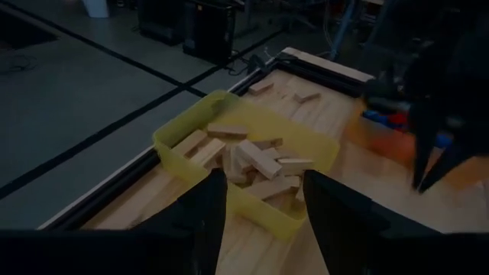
Question for the scene: gripper goes 13 cm ahead in its facing direction — is the tan wooden blocks at pixel (252, 161) still beyond it?
(A) No (B) Yes
B
